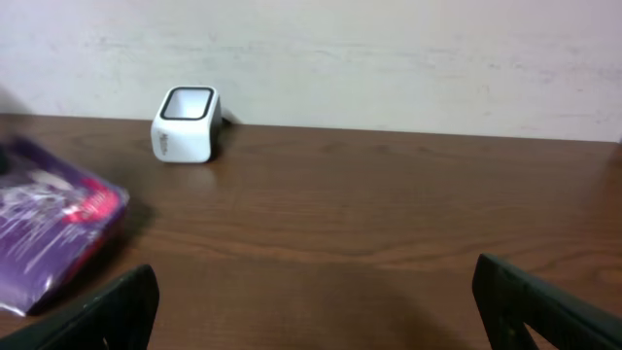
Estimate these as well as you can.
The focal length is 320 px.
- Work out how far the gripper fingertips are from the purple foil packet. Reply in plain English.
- Estimated at 0.310 m.
